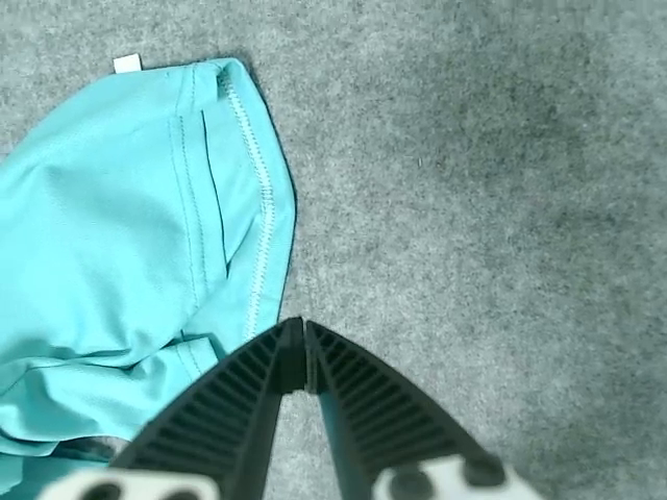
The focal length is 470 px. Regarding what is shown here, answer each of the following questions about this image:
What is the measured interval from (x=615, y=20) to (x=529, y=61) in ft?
0.119

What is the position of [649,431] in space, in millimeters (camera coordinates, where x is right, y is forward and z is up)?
(167, 243, -96)

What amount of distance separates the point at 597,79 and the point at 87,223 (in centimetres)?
22.3

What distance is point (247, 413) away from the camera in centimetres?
9.5

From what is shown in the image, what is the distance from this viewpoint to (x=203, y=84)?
0.643 feet

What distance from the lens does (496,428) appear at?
0.244 m

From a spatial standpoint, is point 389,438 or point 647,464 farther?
point 647,464

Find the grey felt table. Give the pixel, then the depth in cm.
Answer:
(500, 207), 21.3 cm

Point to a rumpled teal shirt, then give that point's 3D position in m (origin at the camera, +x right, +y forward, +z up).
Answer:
[116, 239], at (-0.090, 0.206, 0.003)

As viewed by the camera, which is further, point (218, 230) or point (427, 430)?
point (218, 230)

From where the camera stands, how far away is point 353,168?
0.211 m

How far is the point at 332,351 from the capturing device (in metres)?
0.117

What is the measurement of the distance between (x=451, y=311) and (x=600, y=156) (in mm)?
94

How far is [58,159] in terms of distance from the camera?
204mm

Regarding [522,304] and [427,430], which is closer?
[427,430]

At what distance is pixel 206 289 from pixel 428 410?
0.143 meters

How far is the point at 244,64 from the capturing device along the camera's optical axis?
0.660 ft

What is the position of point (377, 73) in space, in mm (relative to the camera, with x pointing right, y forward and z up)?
(23, 200, 72)

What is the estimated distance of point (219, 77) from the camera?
19.9 cm
